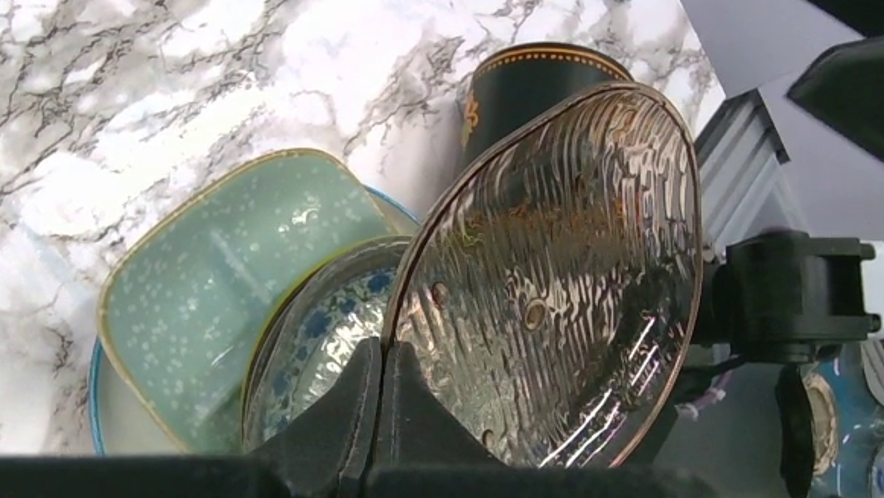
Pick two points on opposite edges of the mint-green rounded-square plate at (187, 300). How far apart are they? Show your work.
Actual size ≈ 13.1 cm
Opposite edges: (144, 404), (324, 153)
Size in the image = √((324 − 144)² + (404 − 153)²) = 309 px
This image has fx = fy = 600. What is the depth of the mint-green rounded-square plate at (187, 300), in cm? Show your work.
Depth = focal length × actual size / size in the image = 600 × 13.1 / 309 = 25.4 cm
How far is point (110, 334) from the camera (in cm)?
21.4
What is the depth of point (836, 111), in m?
0.119
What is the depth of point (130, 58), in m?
0.288
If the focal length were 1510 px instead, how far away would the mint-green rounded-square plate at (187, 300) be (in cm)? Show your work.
Depth = focal length × actual size / size in the image = 1510 × 13.1 / 309 = 64.0 cm
